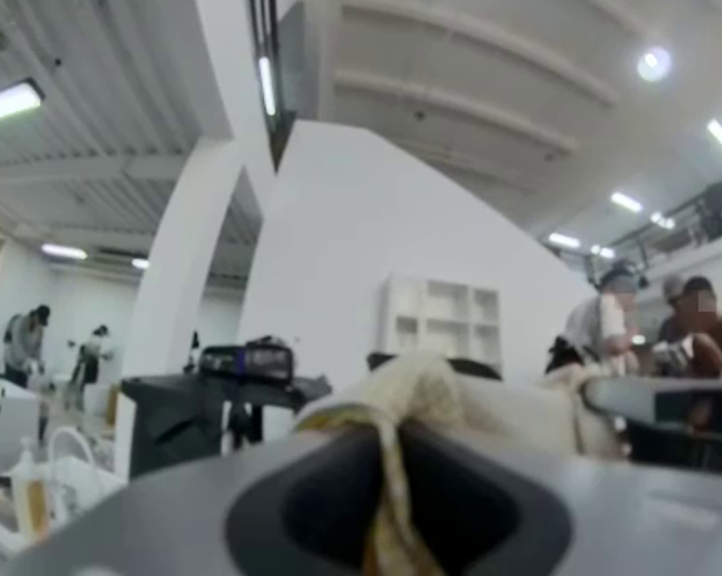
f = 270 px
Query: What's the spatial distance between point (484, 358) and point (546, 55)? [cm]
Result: Around 532.7 cm.
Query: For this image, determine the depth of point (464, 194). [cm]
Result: Around 278.8 cm.
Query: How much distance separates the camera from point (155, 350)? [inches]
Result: Around 43.3 in.
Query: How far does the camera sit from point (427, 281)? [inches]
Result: Around 84.8 in.
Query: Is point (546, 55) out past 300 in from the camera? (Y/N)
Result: N.
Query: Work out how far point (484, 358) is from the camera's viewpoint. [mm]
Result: Around 2149 mm.
